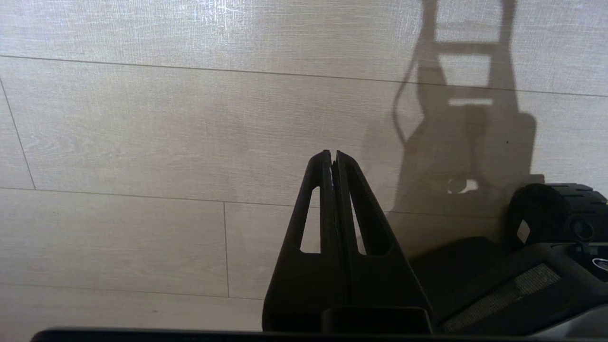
(1) what is distance of point x=500, y=156 to the camera
(in inches)
Solution: 17.7 inches
(2) I'm trying to tell which is farther from the camera, point x=176, y=226 or point x=545, y=193.
Solution: Point x=176, y=226
(3) Quick one: point x=572, y=97 nearer the lens than point x=233, y=269? True or false?
Solution: True
(4) Let me check the distance from point x=500, y=156 to point x=572, y=97. (in inches)
Solution: 4.5 inches
(5) How far does point x=153, y=126 lie from the point of view of this shot in inches?
Solution: 17.2 inches
(6) What's the range from the camera to point x=14, y=259 in inches?
Solution: 21.2 inches
